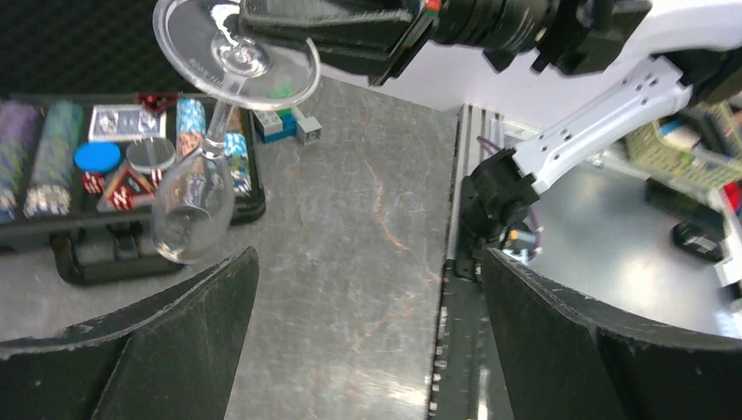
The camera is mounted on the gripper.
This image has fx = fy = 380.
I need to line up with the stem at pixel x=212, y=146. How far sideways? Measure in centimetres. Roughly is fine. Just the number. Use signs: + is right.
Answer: -9
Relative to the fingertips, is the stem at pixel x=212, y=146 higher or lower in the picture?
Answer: higher
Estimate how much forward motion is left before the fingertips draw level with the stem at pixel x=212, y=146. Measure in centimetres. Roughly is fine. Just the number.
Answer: 9
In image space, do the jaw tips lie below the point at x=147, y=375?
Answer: no
